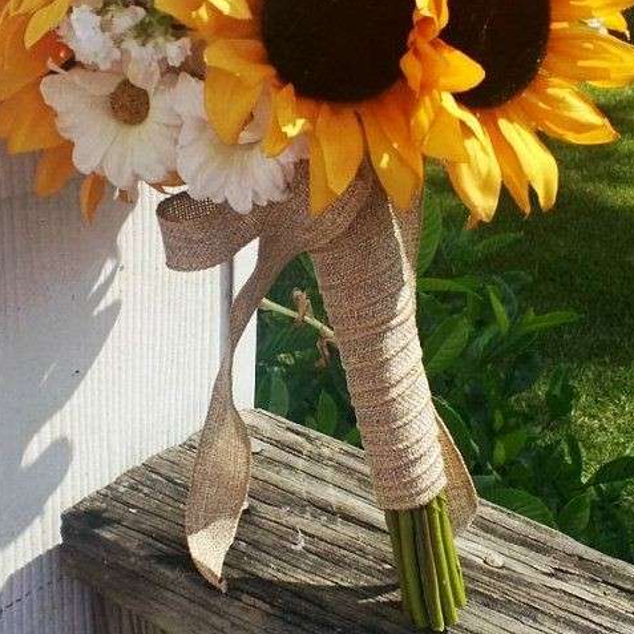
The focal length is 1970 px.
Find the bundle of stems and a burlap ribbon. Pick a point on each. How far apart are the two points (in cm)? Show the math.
Bundle of stems: at (427, 565), depth ≈ 73.2 cm
Burlap ribbon: at (364, 343), depth ≈ 71.3 cm
Difference across the image ≈ 8.8 cm
Depth difference = 73.2 − 71.3 = 1.9 cm
Straight-line distance = √(difference across the image² + depth difference²) = √(8.8² + 1.9²) = 9.0 cm
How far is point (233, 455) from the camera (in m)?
0.740
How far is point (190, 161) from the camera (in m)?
0.642
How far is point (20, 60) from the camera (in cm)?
65.9
